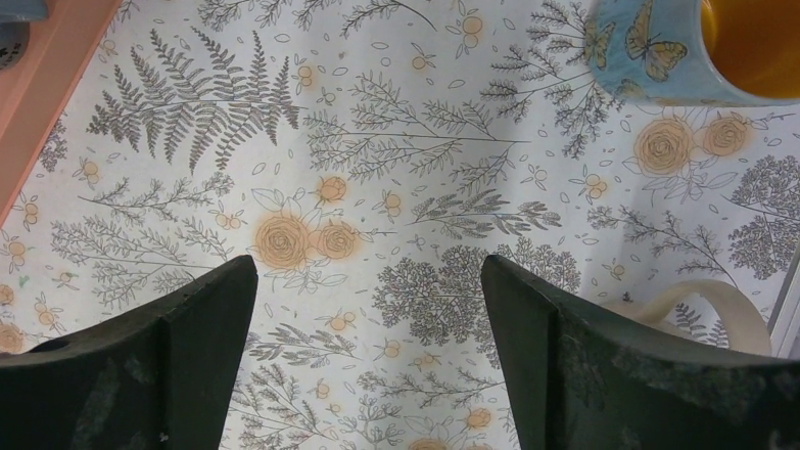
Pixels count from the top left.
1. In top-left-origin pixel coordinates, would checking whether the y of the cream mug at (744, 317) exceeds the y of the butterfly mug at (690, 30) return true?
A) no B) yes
B) yes
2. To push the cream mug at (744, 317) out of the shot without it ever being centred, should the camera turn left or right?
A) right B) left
B) left
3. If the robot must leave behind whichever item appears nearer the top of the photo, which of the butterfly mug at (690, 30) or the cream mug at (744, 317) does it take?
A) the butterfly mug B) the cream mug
B) the cream mug
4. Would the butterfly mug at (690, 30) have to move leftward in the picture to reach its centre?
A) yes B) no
A) yes
